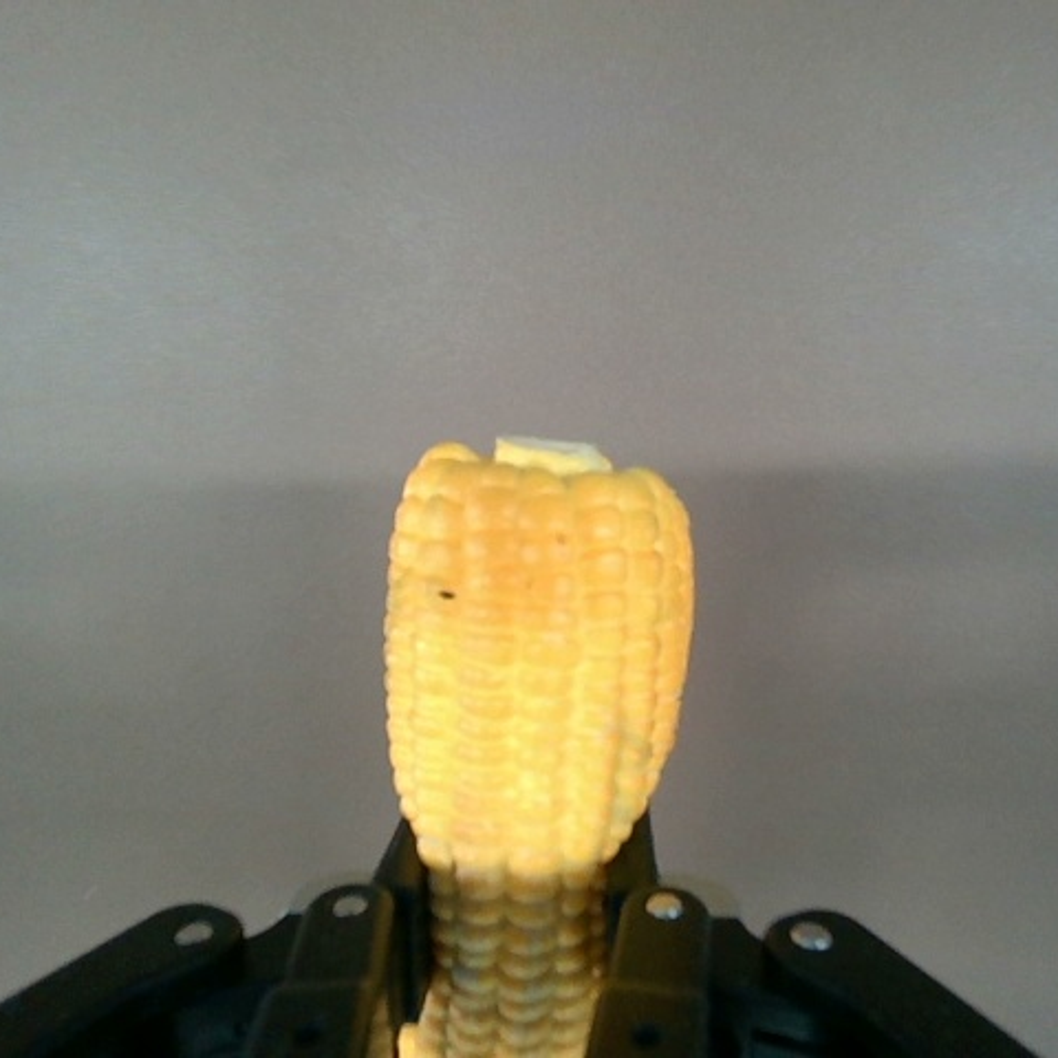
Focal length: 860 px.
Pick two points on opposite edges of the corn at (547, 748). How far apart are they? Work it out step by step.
True size ≈ 4.3 cm
Endpoints: (391, 748), (668, 748)
Apparent size = 668 − 391 = 277 px
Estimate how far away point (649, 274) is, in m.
0.24
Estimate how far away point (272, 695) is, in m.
0.26
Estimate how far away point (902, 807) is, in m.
0.27
